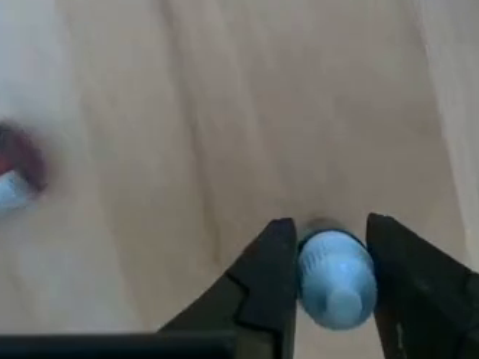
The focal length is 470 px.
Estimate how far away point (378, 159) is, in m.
0.127
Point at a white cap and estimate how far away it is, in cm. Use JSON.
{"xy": [334, 276], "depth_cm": 8.2}
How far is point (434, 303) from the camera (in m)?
0.065
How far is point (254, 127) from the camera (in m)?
0.122
